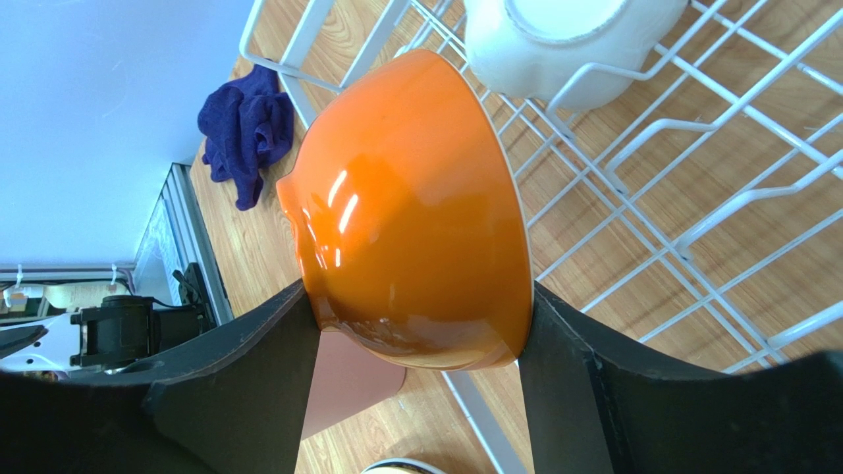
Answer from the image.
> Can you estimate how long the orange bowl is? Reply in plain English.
close to 90 millimetres
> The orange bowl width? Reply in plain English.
I'd estimate 64 millimetres.
